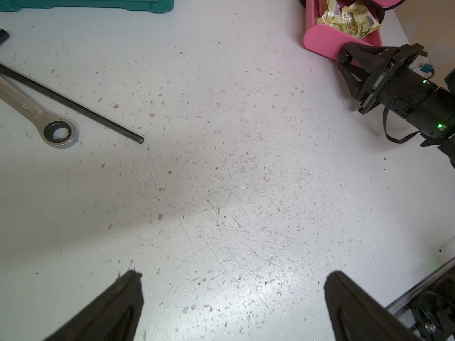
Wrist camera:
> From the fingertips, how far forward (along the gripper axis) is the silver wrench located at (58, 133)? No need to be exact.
6 in
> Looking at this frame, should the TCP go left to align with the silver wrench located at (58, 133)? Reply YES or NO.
YES
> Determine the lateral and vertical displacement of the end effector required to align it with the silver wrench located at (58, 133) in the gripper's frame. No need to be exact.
8 in to the left, 1 in up
